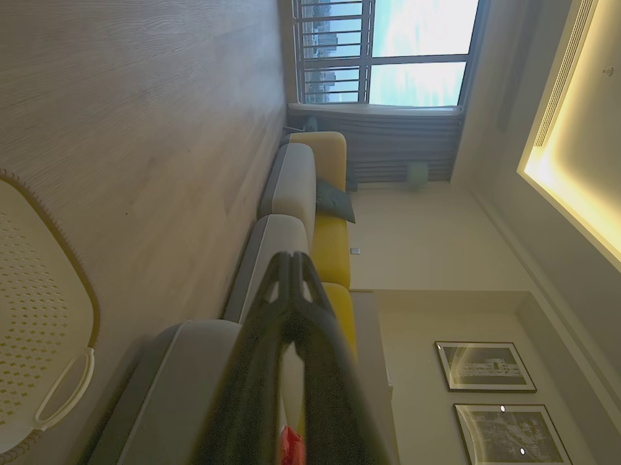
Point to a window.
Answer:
[399, 52]

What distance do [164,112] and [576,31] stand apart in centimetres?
360.9

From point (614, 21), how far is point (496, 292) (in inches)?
96.25

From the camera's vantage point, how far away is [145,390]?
0.666 meters

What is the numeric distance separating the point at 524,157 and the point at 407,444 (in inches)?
115.71

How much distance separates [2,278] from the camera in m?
0.417

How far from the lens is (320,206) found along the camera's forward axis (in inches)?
116.70

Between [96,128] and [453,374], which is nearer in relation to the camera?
[96,128]

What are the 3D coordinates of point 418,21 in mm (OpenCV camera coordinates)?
(1267, -2487, 3628)

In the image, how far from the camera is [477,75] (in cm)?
366.3

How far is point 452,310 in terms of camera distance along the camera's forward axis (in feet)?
9.680

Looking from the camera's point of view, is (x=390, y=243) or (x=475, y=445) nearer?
(x=475, y=445)

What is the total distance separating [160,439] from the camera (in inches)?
23.04

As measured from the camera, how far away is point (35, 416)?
0.366 metres

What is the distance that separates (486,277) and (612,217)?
1.067 metres

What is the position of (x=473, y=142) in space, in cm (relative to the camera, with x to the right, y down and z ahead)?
(203.7, -113.5, 397.4)

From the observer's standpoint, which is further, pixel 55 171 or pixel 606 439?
pixel 606 439

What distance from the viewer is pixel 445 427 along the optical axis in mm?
2257
